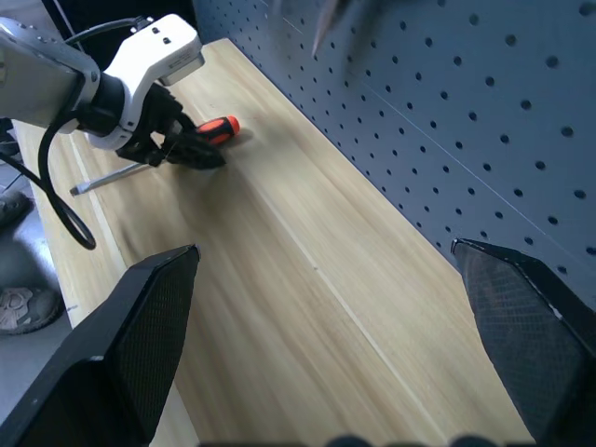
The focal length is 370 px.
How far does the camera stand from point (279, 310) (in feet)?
0.925

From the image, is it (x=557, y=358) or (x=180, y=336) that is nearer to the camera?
(x=557, y=358)

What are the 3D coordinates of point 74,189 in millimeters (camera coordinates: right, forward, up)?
(-223, 364, 34)

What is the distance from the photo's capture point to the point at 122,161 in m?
0.385

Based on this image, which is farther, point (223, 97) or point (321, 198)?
point (223, 97)

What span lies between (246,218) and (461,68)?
0.205 metres

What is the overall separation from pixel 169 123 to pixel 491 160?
0.861 ft

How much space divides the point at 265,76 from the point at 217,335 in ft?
1.093

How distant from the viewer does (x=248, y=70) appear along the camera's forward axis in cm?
46.7

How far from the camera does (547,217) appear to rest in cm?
21.6

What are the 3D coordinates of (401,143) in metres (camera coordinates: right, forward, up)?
(0.087, 0.296, 0.064)

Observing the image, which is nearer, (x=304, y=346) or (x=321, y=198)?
(x=304, y=346)

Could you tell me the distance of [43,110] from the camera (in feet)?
0.827

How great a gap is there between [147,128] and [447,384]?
1.007 feet

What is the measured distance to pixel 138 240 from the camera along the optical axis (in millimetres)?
325

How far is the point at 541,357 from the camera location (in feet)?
0.224

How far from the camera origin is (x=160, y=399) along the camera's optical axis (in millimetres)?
74
